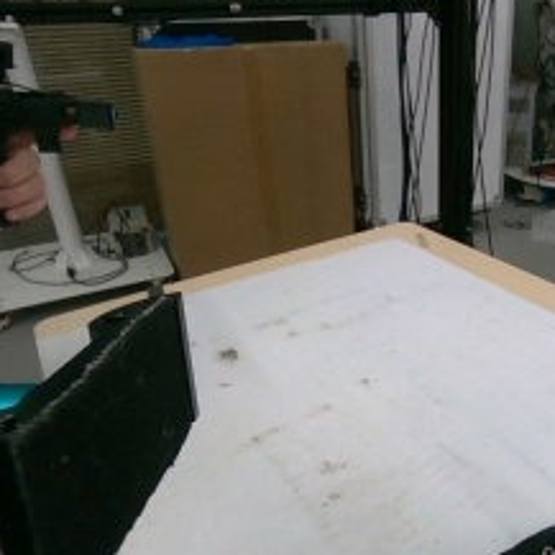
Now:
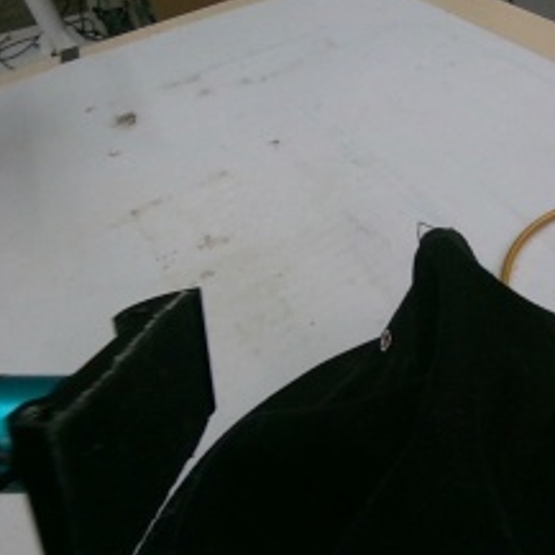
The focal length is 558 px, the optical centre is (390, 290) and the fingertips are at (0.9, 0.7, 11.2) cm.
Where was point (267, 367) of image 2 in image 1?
out of view
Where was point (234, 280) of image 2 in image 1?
[359, 502]
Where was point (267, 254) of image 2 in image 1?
[382, 479]
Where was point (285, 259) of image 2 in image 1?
[399, 484]
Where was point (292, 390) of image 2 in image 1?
out of view
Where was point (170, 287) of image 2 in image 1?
[304, 508]
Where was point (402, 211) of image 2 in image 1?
[487, 444]
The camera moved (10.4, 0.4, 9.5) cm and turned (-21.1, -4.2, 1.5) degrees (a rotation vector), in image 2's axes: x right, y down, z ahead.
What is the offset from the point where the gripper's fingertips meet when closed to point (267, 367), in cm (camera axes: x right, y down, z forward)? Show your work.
Same point in image 1: out of view, so can't triangulate
Depth by eye ≈ 28.5 cm
Right of the camera = (x − centre x) × depth ÷ focal length = (267 − 390) × 28.5 ÷ 558 = -6.3 cm
Down from the camera = (y − centre y) × depth ÷ focal length = (367 − 290) × 28.5 ÷ 558 = 3.9 cm
From the fingertips = (right, down, depth) − fingertips = (-6.3, 3.9, 28.5) − (0.9, 0.7, 11.2) = (-7.2, 3.2, 17.3) cm
Between the fingers? no
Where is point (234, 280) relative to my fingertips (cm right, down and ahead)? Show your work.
Same point in image 1: (359, 502)
Lens distortion: small
With the camera's turn undone = (359, 502) rotated by (21.1, 4.2, -1.5) degrees = (404, 287)
Disparity in x = 404 − 234 = 170 px
Pixels from centre = 404 − 390 = 14 px
Depth = (focal length × move right − pixels from centre × move ahead) ÷ disparity = (558 × 10.4 − 14 × 9.5) ÷ 170 = (5803.2 − 133) ÷ 170 = 5670.2 ÷ 170 = 33.4 cm
Right of the camera = (x − centre x) × depth ÷ focal length = (234 − 390) × 33.4 ÷ 558 = -9.3 cm
Down from the camera = (y − centre y) × depth ÷ focal length = (280 − 290) × 33.4 ÷ 558 = -0.6 cm
From the fingertips = (right, down, depth) − fingertips = (-9.3, -0.6, 33.4) − (0.9, 0.7, 11.2) = (-10.2, -1.3, 22.2) cm
Between the fingers? no
